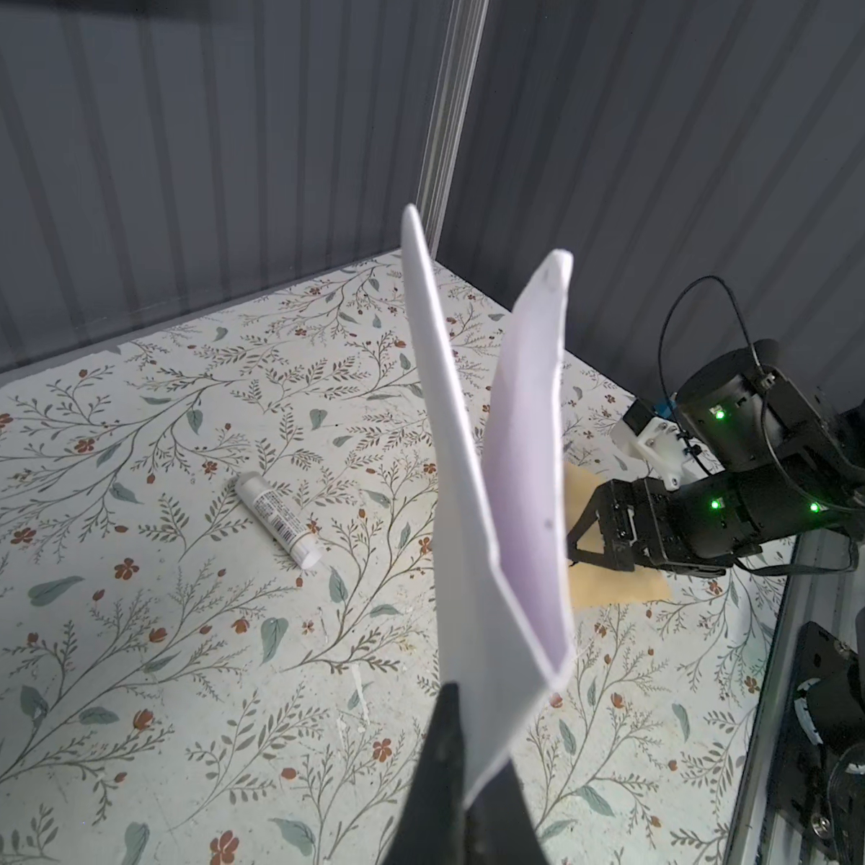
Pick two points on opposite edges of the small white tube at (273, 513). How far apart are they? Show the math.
Actual span ≈ 10.4 cm
Edge pixels: (240, 475), (317, 563)
Span in the image = √((317 - 240)² + (563 - 475)²) = 117 px
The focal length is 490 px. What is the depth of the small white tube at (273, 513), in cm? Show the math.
Depth = focal length × actual span / span in the image = 490 × 10.4 / 117 = 43.6 cm
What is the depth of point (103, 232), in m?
0.492
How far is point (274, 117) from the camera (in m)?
0.559
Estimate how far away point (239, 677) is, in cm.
35.3
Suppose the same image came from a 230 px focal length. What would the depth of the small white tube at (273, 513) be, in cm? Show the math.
Depth = focal length × actual span / span in the image = 230 × 10.4 / 117 = 20.4 cm
